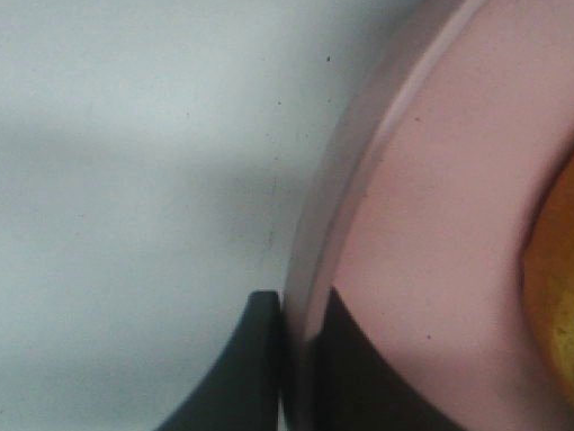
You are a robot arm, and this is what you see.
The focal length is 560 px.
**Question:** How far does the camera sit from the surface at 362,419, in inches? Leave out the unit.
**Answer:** 2.9

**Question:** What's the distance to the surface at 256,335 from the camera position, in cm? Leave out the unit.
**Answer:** 9.5

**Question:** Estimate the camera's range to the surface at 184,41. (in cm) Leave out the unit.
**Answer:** 17.1

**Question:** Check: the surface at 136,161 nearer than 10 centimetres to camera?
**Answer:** no

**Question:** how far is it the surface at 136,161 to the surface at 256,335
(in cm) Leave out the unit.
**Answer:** 9.7

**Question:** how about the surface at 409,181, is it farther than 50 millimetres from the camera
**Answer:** yes

